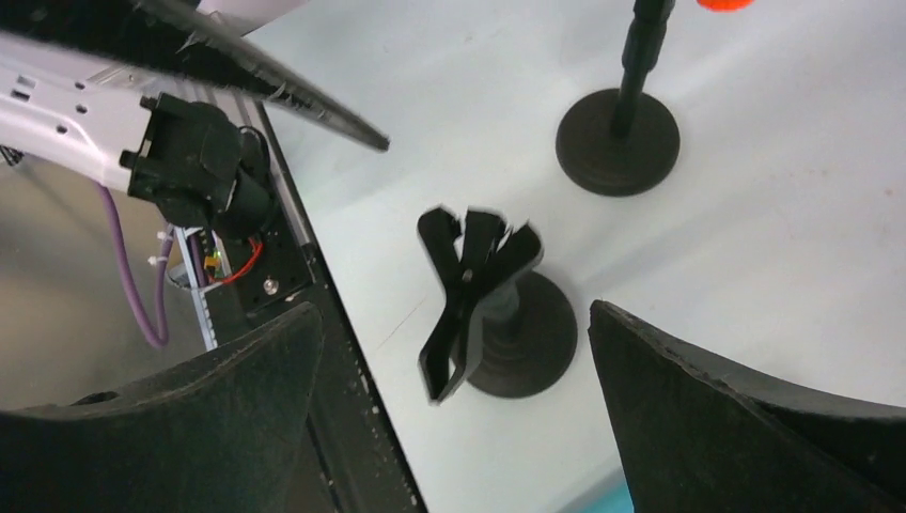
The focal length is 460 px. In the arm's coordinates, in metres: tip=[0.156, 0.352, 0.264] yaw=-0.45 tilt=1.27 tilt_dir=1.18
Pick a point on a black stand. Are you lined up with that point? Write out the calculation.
Black stand: at (618, 134)
Spot straight below the gripper: (470, 331)
Offset right in the image ≈ 0.107 m
Offset up in the image ≈ 0.217 m
Image right, in the arm's axes = (cos(yaw), sin(yaw)) = (cos(-0.45), sin(-0.45)) = (0.900, -0.435)
Image up, in the arm's axes = (-sin(yaw), cos(yaw)) = (0.435, 0.900)
Move = offset right × image right + offset up × image up = 0.107 × (0.900, -0.435) + 0.217 × (0.435, 0.900) = (0.191, 0.149) m
New position = tip + move = (0.156, 0.352) + (0.191, 0.149) = (0.347, 0.501) m
Distance to move = √(0.191² + 0.149²) = 0.242 m
Lined up (within 0.02 m)? 0.242 ≥ 0.02, so no
